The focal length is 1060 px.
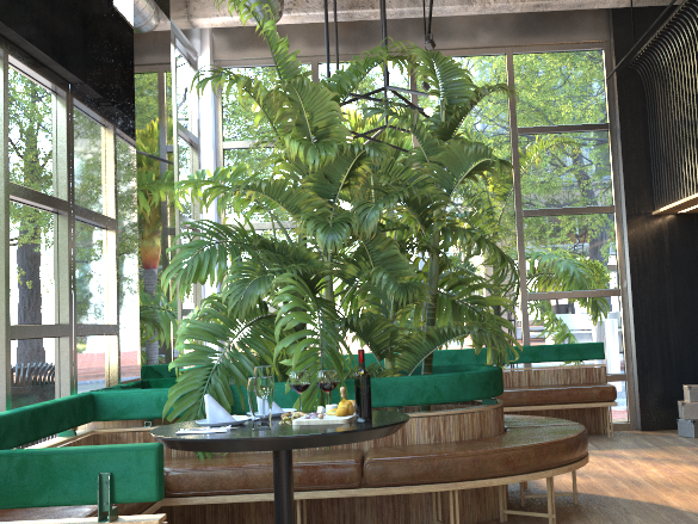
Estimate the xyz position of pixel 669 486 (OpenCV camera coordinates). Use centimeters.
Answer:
(208, 145, 687)

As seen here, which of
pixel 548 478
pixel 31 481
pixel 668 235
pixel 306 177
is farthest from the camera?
pixel 668 235

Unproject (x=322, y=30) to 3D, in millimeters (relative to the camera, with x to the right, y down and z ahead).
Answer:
(-263, -2293, 10395)

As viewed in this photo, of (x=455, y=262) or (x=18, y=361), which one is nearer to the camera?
(x=18, y=361)

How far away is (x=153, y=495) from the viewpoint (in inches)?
123

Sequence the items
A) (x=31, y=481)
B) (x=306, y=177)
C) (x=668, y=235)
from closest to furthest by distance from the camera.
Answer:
(x=31, y=481) → (x=306, y=177) → (x=668, y=235)

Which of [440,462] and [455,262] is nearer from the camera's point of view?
[440,462]

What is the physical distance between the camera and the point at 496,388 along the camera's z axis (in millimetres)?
6251

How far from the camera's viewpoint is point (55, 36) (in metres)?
5.73

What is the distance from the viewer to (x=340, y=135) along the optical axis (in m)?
6.74

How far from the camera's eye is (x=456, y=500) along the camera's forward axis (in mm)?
5533

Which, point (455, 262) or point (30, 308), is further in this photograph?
point (455, 262)

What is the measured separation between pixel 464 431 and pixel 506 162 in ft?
5.24

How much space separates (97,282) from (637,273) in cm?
567

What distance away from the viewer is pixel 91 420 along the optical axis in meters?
5.96

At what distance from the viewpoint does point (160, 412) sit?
5.99m

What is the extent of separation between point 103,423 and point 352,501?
1.48m

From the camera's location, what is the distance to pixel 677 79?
29.3 feet

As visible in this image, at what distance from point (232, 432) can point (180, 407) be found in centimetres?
155

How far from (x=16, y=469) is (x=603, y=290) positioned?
25.6 feet

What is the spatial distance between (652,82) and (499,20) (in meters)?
1.62

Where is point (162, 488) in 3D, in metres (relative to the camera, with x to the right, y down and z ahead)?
(-0.54, 0.66, 3.16)

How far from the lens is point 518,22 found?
10302 mm
